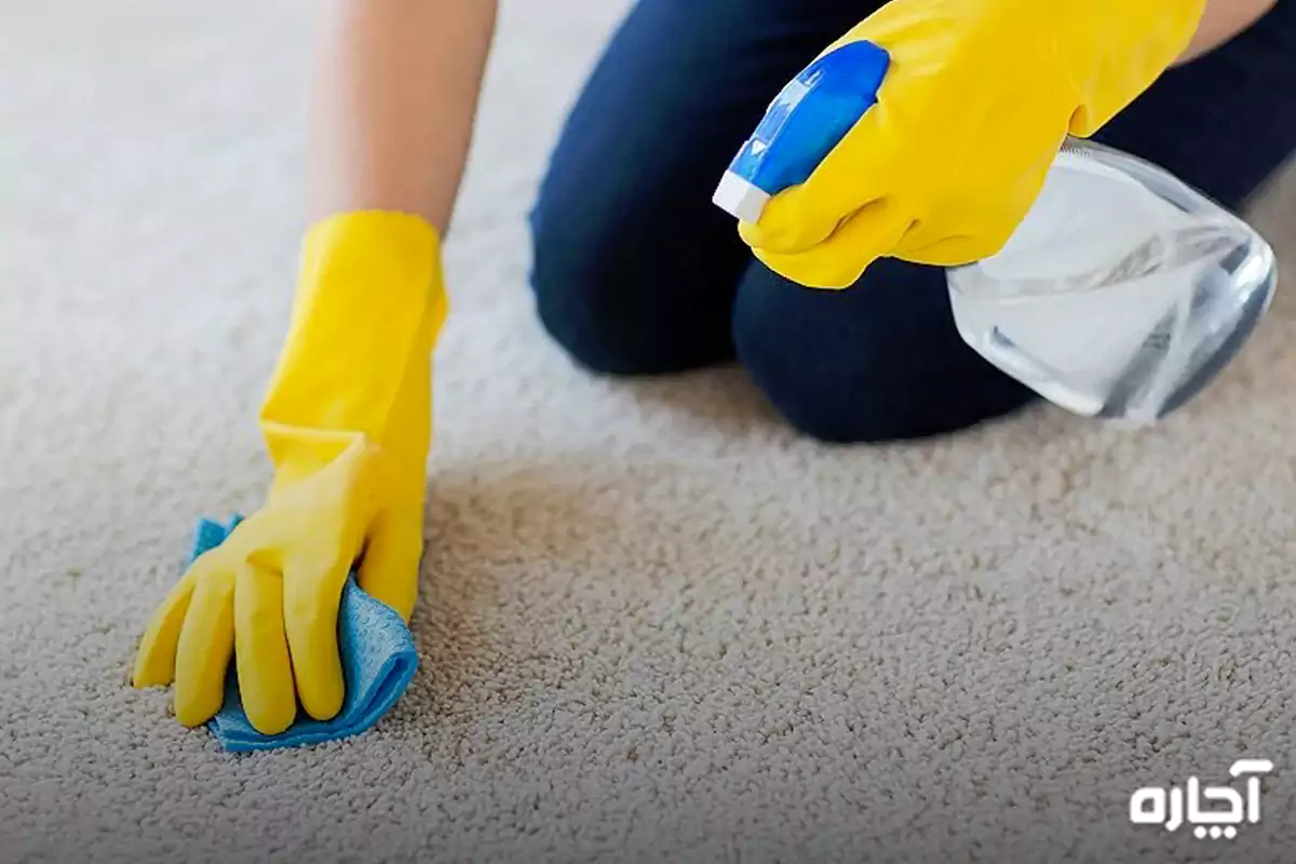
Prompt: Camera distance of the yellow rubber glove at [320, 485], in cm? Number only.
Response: 96.0

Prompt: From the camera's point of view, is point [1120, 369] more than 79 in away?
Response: no

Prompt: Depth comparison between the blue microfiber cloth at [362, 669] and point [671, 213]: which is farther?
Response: point [671, 213]

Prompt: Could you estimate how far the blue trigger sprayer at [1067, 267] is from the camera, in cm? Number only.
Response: 102.8

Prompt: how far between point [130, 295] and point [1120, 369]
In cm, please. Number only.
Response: 60.2

